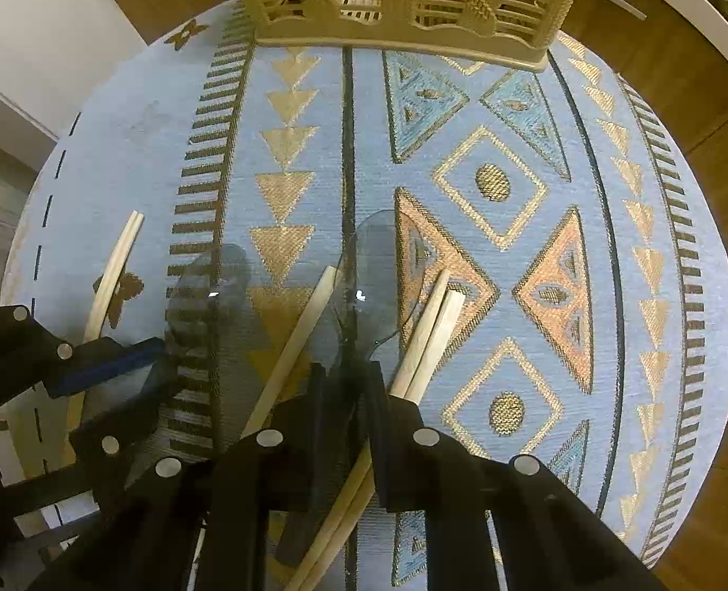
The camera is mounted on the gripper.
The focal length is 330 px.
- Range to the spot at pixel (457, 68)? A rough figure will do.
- Roughly 15 centimetres.
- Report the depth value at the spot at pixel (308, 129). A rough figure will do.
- Roughly 15 centimetres from the viewpoint.
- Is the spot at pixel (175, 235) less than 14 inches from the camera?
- yes
